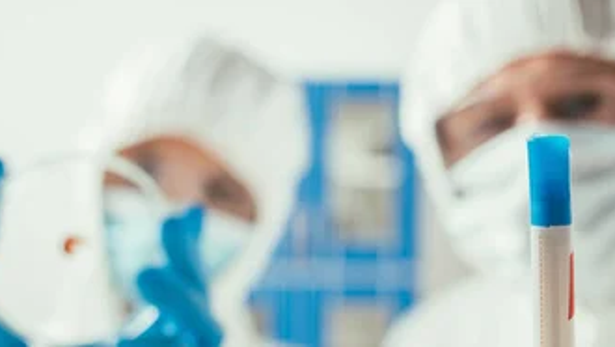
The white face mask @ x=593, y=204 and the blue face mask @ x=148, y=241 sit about 0.37 metres from each other.
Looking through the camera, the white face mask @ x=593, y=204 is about 1.25 metres away.
